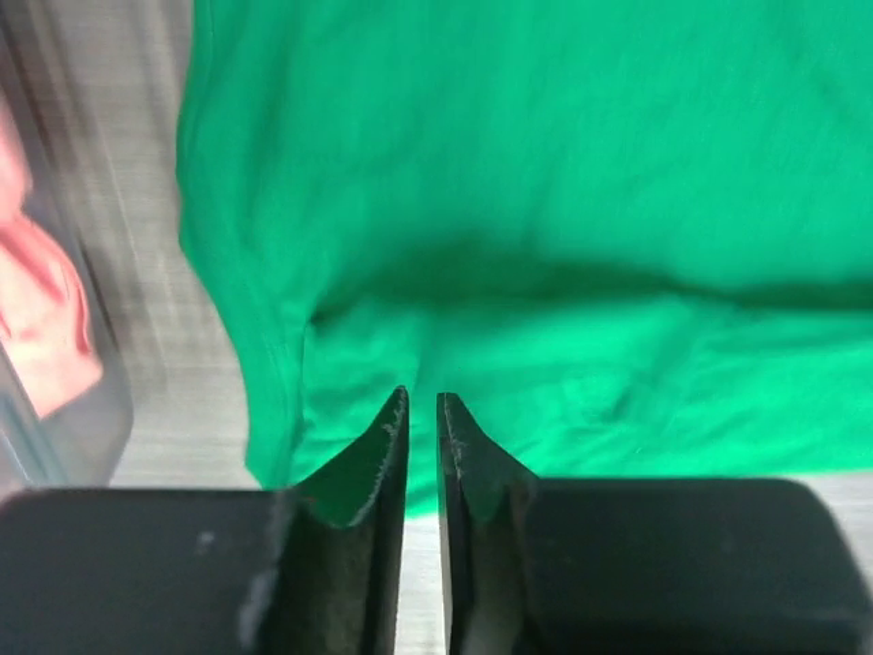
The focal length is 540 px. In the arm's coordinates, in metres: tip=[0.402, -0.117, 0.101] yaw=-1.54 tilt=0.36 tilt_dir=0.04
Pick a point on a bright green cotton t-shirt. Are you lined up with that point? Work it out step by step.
Bright green cotton t-shirt: at (583, 217)
Going straight down, the gripper lands at: (427, 274)
Gap right in the picture ≈ 0.060 m
Gap up in the picture ≈ 0.025 m
Picture right, in the arm's axes = (cos(yaw), sin(yaw)) = (cos(-1.54), sin(-1.54)) = (0.031, -1.000)
Picture up, in the arm's axes = (-sin(yaw), cos(yaw)) = (1.000, 0.031)
Move = gap right * picture right + gap up * picture up = 0.060 * (0.031, -1.000) + 0.025 * (1.000, 0.031) = (0.027, -0.059) m
Target = tip + move = (0.402, -0.117) + (0.027, -0.059) = (0.429, -0.176) m
Distance to move = sqrt(0.027^2 + (-0.059)^2) = 0.065 m
Lined up (within 0.02 m)? 0.065 >= 0.02, so no
